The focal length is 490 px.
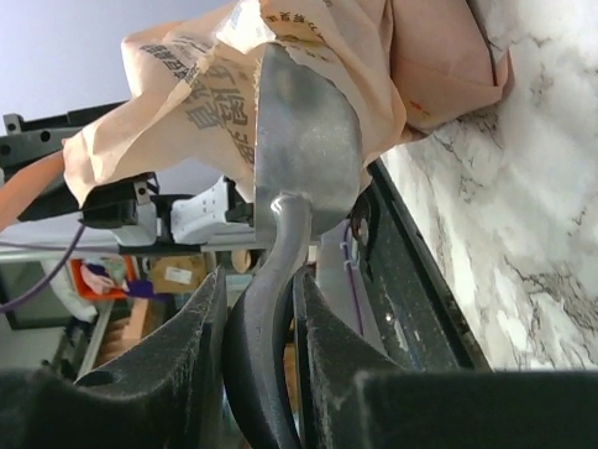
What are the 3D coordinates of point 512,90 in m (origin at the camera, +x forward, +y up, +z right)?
(0.219, 0.060, 0.096)

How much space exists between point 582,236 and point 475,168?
3.59 inches

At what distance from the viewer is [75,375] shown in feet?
8.508

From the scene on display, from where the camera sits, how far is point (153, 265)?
2.594 m

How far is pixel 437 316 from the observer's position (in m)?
0.338

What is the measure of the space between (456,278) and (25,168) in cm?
28.2

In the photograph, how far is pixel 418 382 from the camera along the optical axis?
34mm

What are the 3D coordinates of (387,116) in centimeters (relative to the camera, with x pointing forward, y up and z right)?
(20.3, 4.5, 3.7)

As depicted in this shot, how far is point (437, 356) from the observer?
0.340m

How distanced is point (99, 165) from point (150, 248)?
498 mm

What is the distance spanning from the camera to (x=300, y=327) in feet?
0.362

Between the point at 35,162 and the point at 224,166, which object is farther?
the point at 35,162

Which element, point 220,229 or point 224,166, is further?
point 220,229

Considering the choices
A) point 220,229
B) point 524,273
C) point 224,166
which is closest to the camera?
point 524,273

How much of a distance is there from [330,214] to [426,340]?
0.725ft

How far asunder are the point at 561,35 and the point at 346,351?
16.1 cm

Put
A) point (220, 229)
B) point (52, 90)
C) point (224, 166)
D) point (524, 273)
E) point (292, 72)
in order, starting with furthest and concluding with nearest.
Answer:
point (52, 90)
point (220, 229)
point (224, 166)
point (524, 273)
point (292, 72)

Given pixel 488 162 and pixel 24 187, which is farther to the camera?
pixel 24 187

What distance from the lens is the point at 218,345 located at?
0.383 feet

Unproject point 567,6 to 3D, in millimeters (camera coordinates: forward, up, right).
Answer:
(177, 79, 98)

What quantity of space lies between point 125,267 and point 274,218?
8.717 ft

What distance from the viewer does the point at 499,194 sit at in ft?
0.777

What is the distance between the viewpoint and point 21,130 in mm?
347
